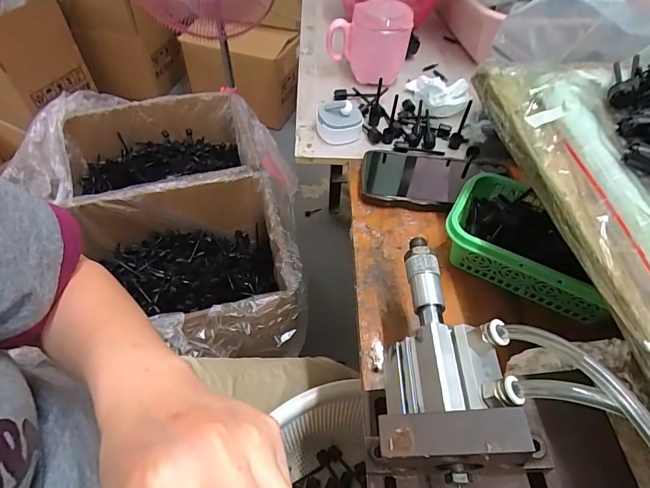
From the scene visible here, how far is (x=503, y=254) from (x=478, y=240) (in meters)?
0.022

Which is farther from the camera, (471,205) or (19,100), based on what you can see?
(19,100)

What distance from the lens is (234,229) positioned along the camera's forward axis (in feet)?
2.947

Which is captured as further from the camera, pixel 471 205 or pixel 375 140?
pixel 375 140

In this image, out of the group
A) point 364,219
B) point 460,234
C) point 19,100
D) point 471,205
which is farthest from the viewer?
point 19,100

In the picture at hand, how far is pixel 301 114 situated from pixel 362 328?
0.313m

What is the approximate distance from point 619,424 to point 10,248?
37.8 cm

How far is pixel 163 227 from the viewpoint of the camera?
2.783ft

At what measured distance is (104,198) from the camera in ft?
2.492

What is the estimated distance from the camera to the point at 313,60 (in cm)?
58.2

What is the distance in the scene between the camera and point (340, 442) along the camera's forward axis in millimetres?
526

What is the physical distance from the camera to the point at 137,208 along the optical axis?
78.2 cm

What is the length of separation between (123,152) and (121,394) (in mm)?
982

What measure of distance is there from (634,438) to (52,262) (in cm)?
38.3

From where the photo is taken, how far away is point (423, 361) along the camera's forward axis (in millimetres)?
224

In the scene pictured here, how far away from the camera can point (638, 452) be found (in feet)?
0.757

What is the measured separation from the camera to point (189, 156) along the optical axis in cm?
98.1

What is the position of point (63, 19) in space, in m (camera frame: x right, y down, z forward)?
(-0.947, -0.812, 1.406)

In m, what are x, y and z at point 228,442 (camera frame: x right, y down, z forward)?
(-0.037, 0.076, 0.148)

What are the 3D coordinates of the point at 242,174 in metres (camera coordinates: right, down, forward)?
(-0.172, -0.144, 0.812)

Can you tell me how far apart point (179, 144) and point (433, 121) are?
29.16 inches

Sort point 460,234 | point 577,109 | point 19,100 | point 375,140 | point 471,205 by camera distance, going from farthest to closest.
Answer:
point 19,100
point 375,140
point 471,205
point 460,234
point 577,109

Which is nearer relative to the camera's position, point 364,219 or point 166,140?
point 364,219
